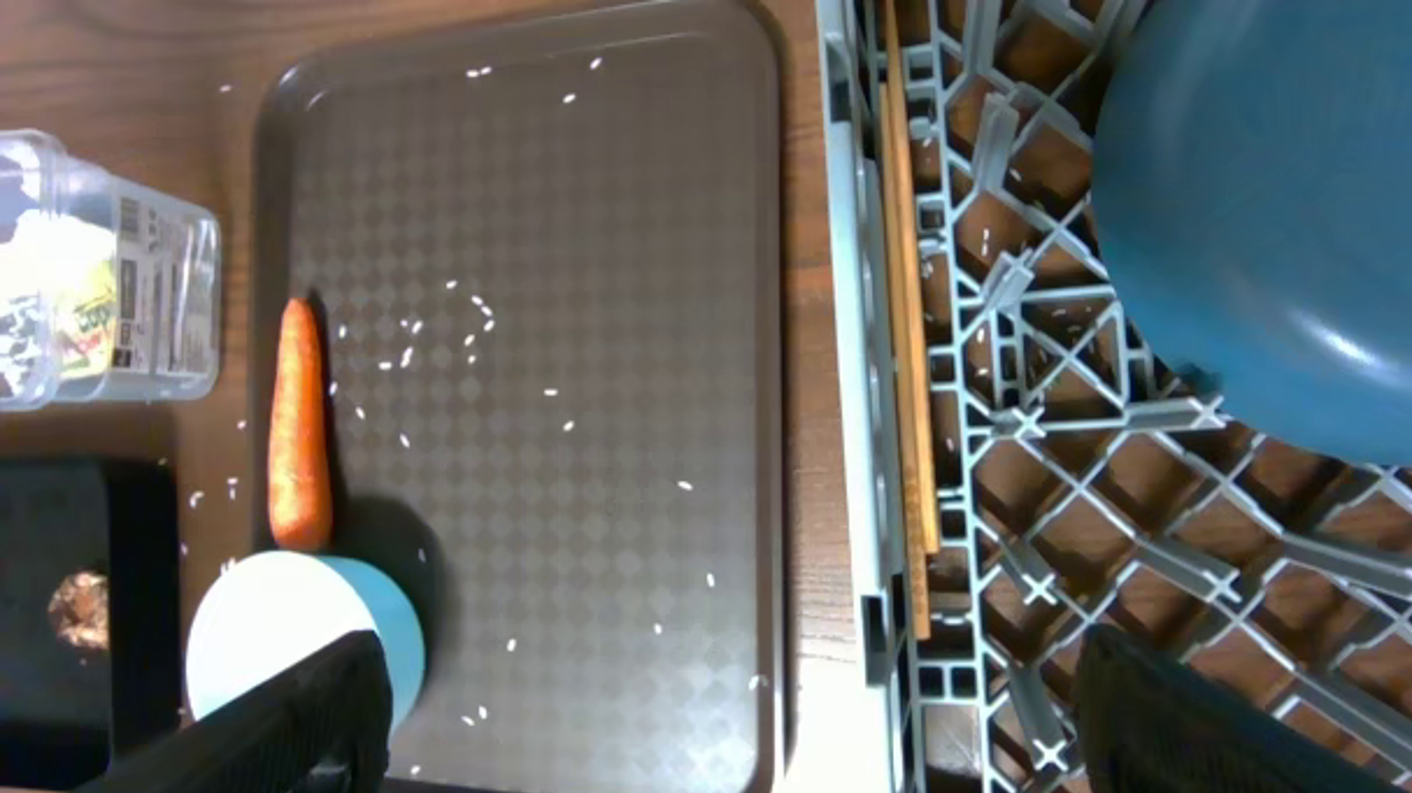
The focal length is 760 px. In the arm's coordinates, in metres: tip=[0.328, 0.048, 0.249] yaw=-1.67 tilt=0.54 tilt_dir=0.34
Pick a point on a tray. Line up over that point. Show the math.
Tray: at (519, 170)
Where the gripper would land: (858, 546)
Offset right in the picture ≈ -0.182 m
Offset up in the picture ≈ 0.177 m
Picture right, in the arm's axes = (cos(yaw), sin(yaw)) = (cos(-1.67), sin(-1.67)) = (-0.099, -0.995)
Picture up, in the arm's axes = (-sin(yaw), cos(yaw)) = (0.995, -0.099)
Move = offset right * picture right + offset up * picture up = -0.182 * (-0.099, -0.995) + 0.177 * (0.995, -0.099) = (0.194, 0.164) m
Target = tip + move = (0.328, 0.048) + (0.194, 0.164) = (0.522, 0.212) m
Distance to move = sqrt(0.194^2 + 0.164^2) = 0.254 m
Lined up before moving (within 0.02 m)? 0.254 >= 0.02, so no
